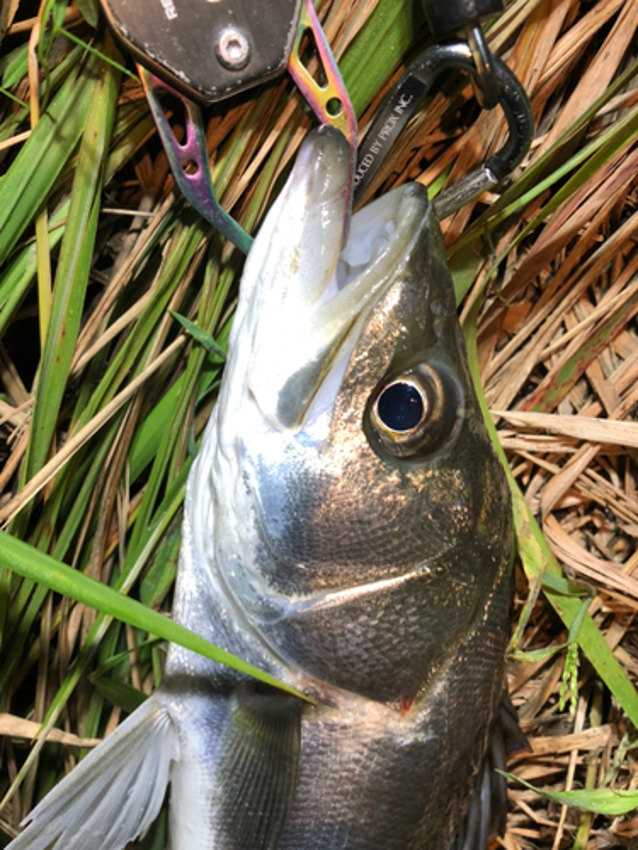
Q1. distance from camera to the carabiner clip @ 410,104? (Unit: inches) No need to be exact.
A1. 10 in

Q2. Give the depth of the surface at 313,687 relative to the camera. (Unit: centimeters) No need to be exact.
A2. 25 cm

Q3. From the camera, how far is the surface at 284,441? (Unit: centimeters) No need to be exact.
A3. 23 cm

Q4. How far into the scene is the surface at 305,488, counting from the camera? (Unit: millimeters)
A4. 235 mm

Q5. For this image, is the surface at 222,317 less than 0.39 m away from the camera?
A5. yes

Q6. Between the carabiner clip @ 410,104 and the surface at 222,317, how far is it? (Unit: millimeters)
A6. 71 mm

